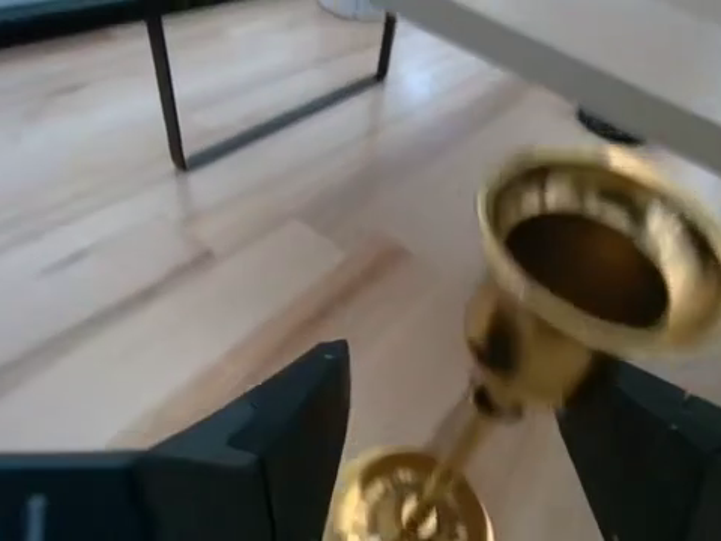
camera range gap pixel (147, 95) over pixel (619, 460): 279 millimetres
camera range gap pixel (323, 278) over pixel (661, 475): 198 millimetres
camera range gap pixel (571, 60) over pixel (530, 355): 61 millimetres
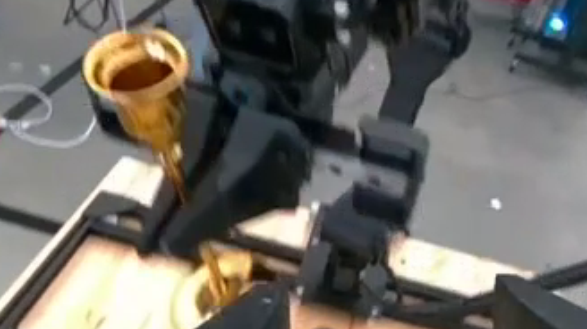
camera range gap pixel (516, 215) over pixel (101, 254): 1755 millimetres
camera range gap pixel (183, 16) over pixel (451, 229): 1167 millimetres
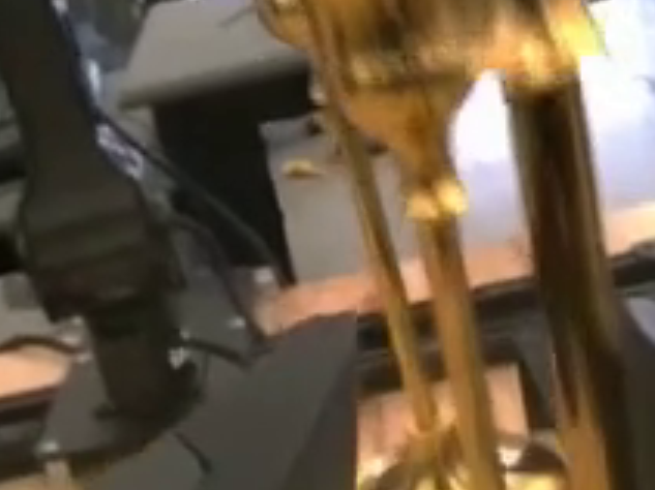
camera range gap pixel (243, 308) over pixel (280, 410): 620 millimetres
